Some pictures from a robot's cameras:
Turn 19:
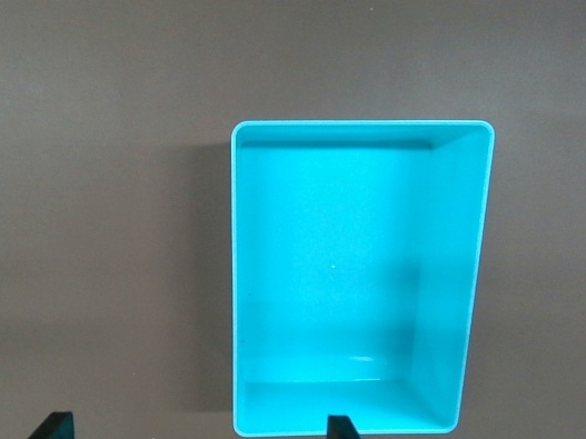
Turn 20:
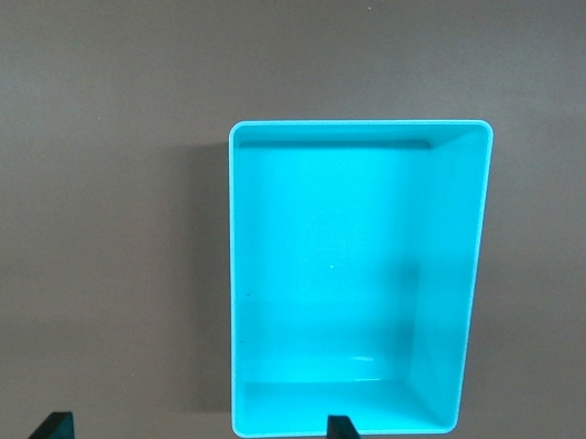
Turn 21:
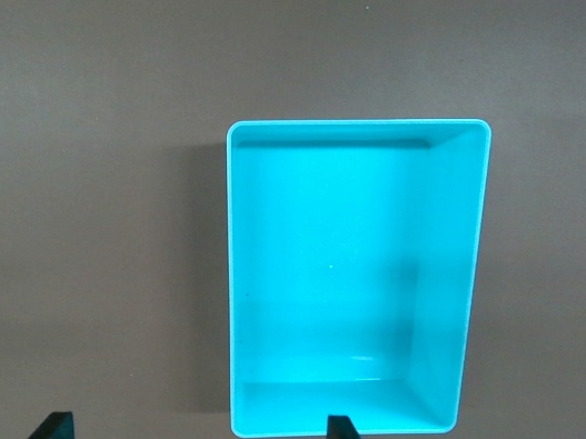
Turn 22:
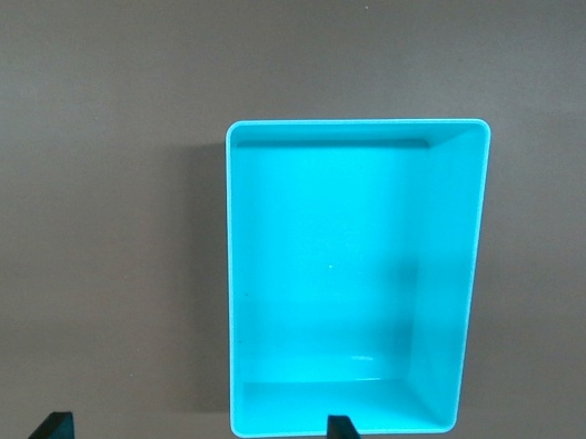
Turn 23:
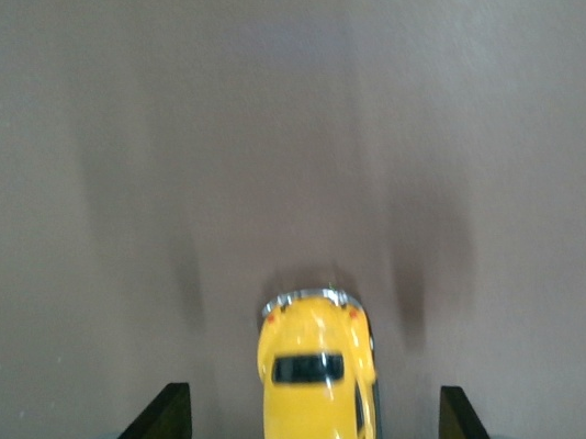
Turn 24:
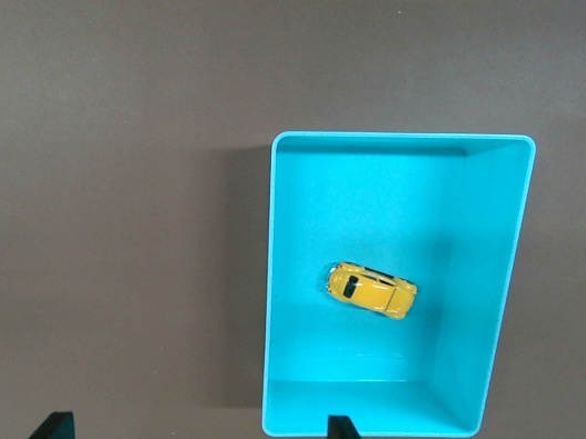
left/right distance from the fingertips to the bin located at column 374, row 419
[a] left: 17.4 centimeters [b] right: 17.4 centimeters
b

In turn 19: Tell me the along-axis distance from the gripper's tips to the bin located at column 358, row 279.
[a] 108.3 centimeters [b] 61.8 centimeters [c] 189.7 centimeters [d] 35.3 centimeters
d

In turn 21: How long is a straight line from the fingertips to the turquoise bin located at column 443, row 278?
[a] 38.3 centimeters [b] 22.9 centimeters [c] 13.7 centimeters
a

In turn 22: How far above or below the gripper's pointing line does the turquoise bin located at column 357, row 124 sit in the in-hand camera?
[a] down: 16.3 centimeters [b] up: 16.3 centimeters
b

